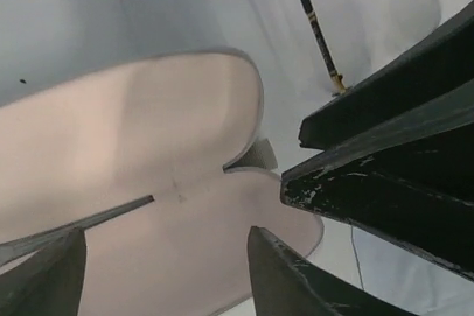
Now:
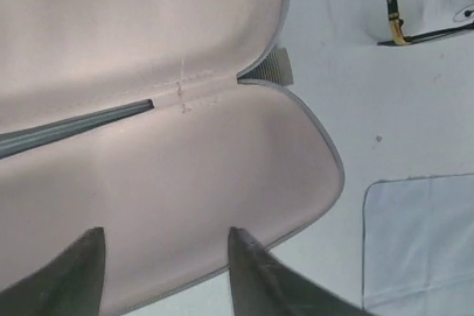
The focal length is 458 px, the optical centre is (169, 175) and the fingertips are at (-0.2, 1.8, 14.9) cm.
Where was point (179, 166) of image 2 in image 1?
[181, 246]
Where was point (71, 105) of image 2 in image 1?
[86, 207]
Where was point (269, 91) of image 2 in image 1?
[253, 175]
